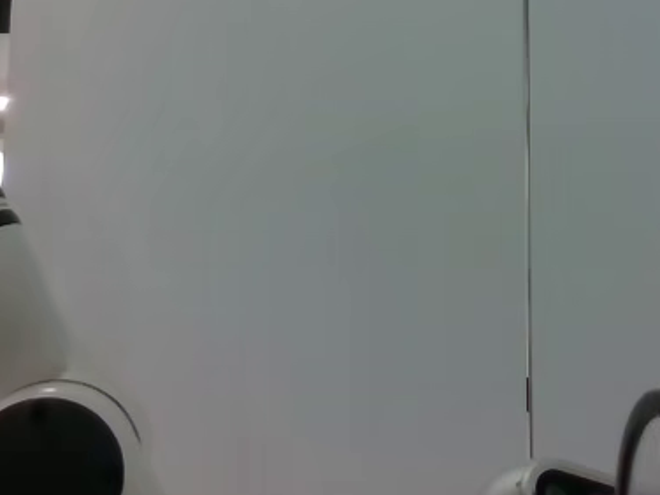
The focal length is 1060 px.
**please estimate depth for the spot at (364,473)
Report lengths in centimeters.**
~73 centimeters

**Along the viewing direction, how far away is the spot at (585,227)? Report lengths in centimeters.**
~73 centimeters

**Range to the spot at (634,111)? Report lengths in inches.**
~29 inches

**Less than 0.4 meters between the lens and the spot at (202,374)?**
no

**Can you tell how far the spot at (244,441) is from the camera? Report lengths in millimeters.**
~741 millimeters

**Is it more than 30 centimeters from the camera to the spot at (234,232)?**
yes

